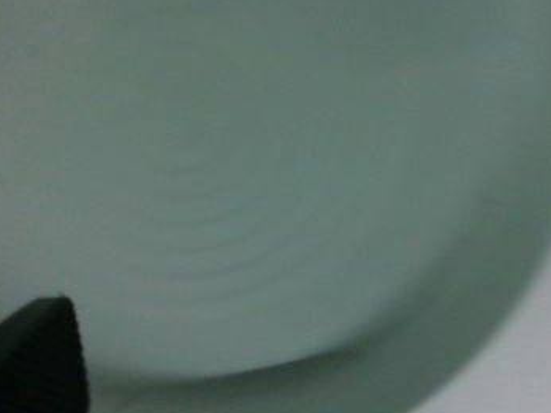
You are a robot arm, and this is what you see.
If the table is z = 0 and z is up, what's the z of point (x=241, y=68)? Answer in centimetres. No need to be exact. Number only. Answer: 0
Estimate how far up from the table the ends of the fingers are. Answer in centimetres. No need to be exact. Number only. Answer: 7
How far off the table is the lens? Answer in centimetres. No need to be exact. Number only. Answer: 18
